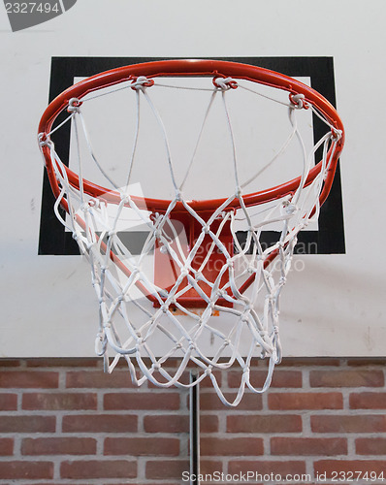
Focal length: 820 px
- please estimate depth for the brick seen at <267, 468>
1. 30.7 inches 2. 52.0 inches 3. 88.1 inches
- 3.
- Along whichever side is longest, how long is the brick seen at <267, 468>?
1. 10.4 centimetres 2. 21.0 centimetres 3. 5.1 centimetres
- 2.
